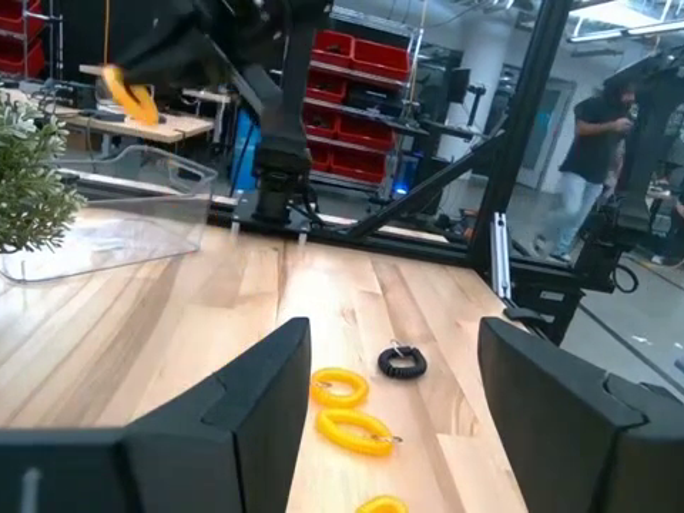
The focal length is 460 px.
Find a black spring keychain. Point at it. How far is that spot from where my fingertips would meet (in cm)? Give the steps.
Where the fingertips would meet: at (398, 341), depth ≈ 11.0 cm
Black spring keychain: at (401, 351), depth ≈ 48.0 cm
Ahead = object depth - fingertip depth = 48.0 - 11.0 = 37.0 cm
Right of the fingertips ≈ 3.7 cm
Down from the fingertips ≈ 7.6 cm
Distance = sqrt(ahead^2 + right^2 + down^2) = sqrt(37.0^2 + 3.7^2 + 7.6^2) = 38.0 cm
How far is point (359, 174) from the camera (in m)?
3.915
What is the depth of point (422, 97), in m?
3.883
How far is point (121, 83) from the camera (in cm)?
37.4
